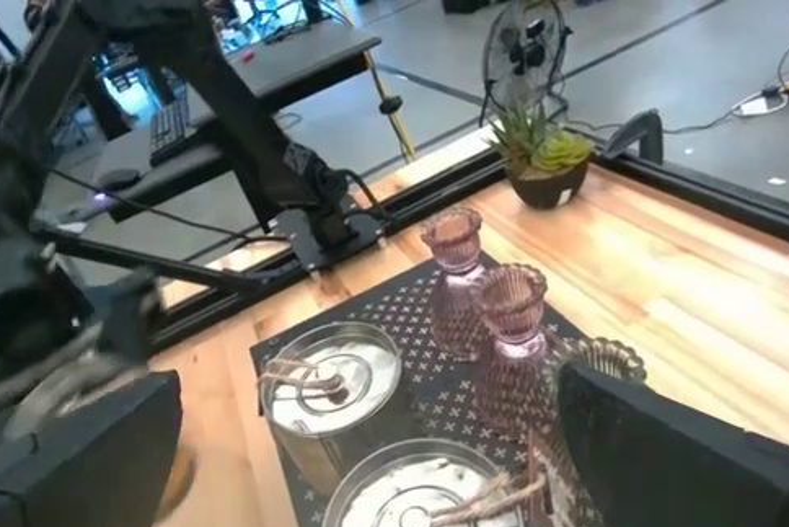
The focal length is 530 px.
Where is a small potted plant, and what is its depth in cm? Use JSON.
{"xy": [545, 154], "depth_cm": 66.3}
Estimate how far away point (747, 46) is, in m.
2.596
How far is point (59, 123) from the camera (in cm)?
43.4
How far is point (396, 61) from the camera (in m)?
4.565
